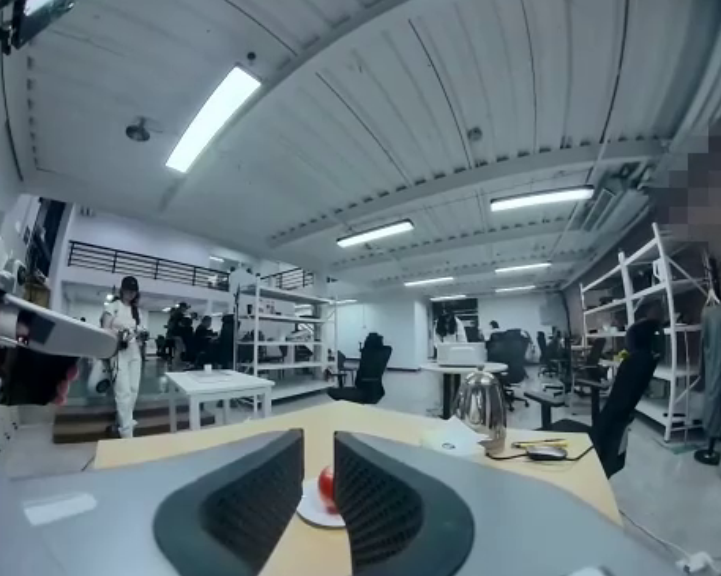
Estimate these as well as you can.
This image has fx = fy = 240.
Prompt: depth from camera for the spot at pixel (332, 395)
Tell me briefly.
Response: The camera is 2.49 m from the spot at pixel (332, 395).

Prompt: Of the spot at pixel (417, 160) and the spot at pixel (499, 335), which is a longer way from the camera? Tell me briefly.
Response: It would be the spot at pixel (499, 335).

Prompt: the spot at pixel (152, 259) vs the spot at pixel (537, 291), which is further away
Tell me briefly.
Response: I'd go with the spot at pixel (152, 259).

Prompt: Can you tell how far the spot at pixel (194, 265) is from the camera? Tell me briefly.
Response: Depth: 6.72 m.

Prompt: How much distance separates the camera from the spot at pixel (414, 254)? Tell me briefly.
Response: Somewhere near 4.71 m.

